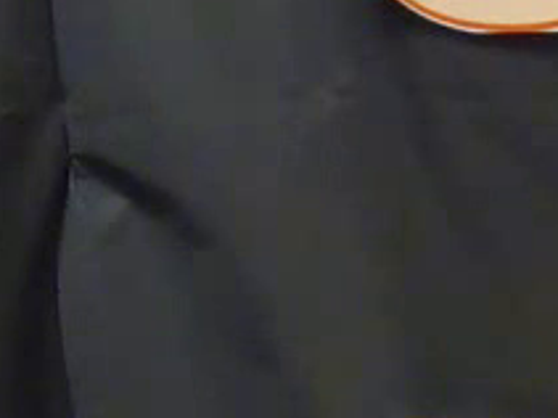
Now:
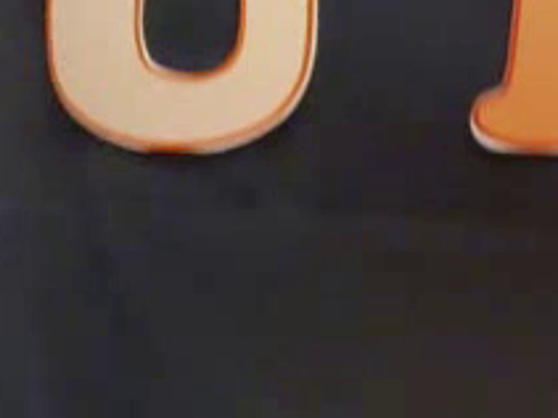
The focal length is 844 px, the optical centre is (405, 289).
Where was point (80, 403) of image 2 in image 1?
[422, 324]
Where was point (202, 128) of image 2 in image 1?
[556, 5]
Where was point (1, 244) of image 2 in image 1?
[330, 152]
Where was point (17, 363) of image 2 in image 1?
[352, 283]
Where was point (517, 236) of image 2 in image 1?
out of view
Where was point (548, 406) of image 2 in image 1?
out of view
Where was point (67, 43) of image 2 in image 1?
out of view
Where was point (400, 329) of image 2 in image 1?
out of view
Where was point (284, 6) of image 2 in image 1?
out of view
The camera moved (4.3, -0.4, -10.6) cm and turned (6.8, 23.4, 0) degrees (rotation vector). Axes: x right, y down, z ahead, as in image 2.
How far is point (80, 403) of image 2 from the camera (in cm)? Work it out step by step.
In image 1: (422, 324)
Lens distortion: too large to triangulate
Estimated depth ~ 80.4 cm
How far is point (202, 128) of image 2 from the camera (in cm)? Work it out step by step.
In image 1: (556, 5)
Lens distortion: too large to triangulate
Estimated depth ~ 73.5 cm
